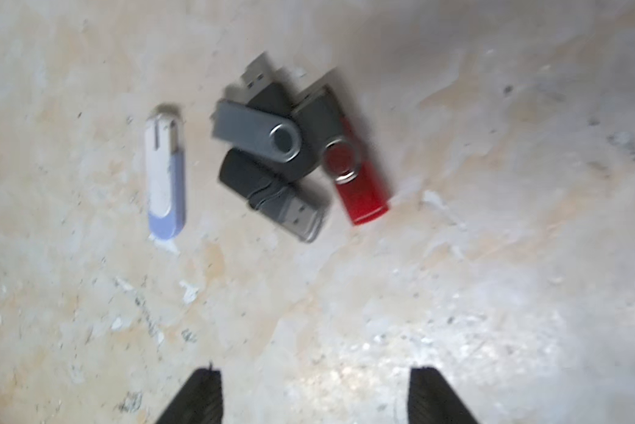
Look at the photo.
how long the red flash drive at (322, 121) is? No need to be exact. I make the red flash drive at (322, 121) about 6 cm.
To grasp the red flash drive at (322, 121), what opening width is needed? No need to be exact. Maybe 2 cm.
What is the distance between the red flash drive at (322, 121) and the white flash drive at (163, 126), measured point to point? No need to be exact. Roughly 8 cm.
